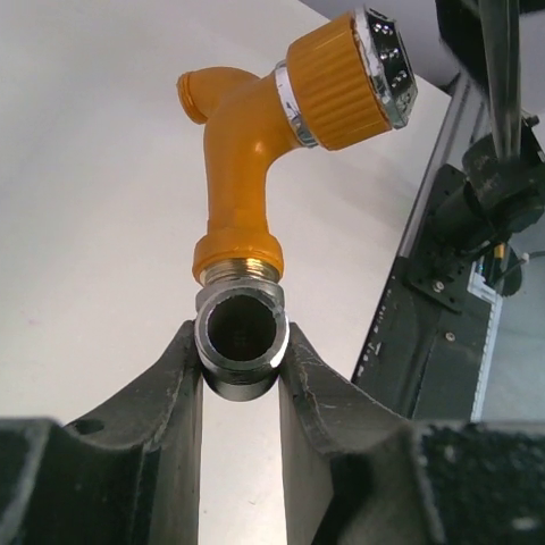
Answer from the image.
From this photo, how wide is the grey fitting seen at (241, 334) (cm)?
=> 2.3
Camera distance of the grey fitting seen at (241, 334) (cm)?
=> 12.9
